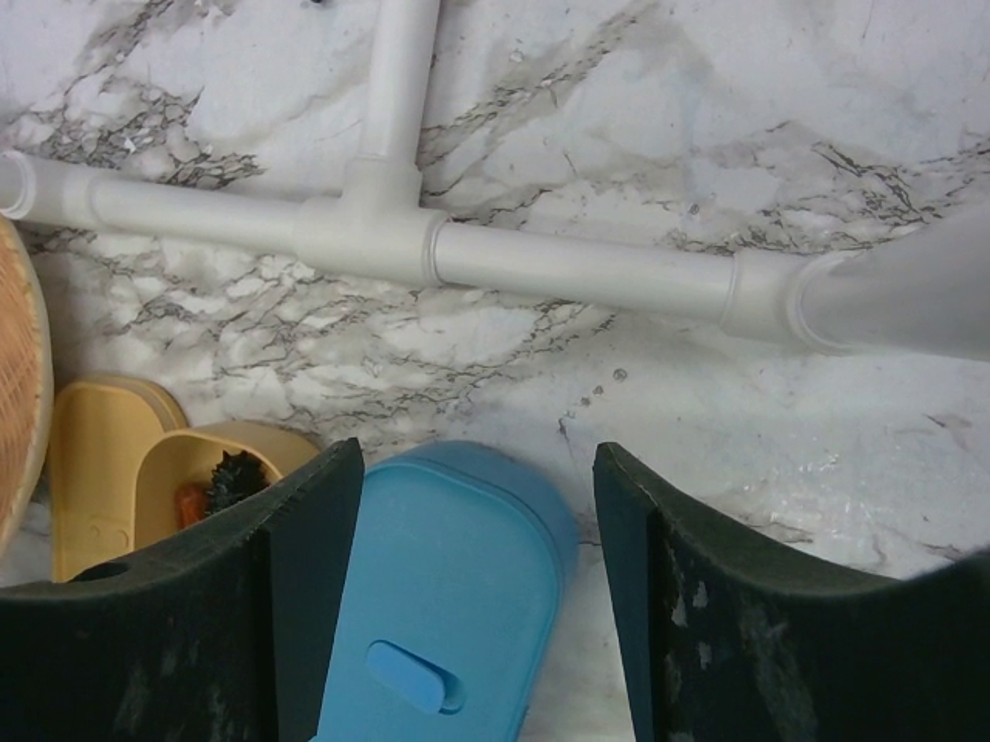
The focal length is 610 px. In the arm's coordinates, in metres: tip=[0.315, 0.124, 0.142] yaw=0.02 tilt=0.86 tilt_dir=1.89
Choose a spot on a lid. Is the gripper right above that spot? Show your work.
Lid: at (466, 540)
Spot straight below the gripper: (582, 401)
Offset right in the image ≈ -0.037 m
Offset up in the image ≈ -0.051 m
Image right, in the arm's axes = (cos(yaw), sin(yaw)) = (cos(0.02), sin(0.02)) = (1.000, 0.020)
Image up, in the arm's axes = (-sin(yaw), cos(yaw)) = (-0.020, 1.000)
Move = offset right × image right + offset up × image up = -0.037 × (1.000, 0.020) + (-0.051) × (-0.020, 1.000) = (-0.036, -0.052) m
New position = tip + move = (0.315, 0.124) + (-0.036, -0.052) = (0.279, 0.072) m
Distance to move = √((-0.036)² + (-0.052)²) = 0.063 m
Lined up (within 0.02 m)? 0.063 ≥ 0.02, so no
